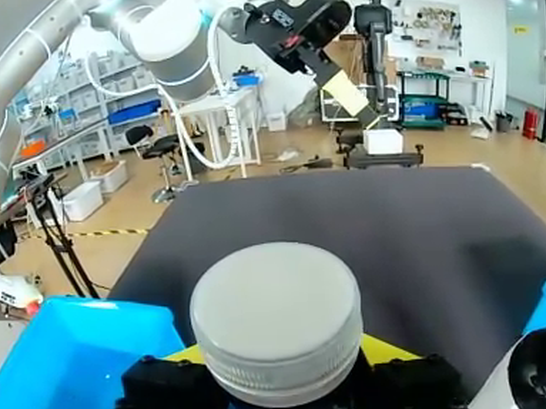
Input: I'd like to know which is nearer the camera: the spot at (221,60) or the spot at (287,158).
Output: the spot at (287,158)
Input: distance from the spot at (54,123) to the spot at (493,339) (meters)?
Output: around 3.70 m
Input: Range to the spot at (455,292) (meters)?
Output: around 0.28 m
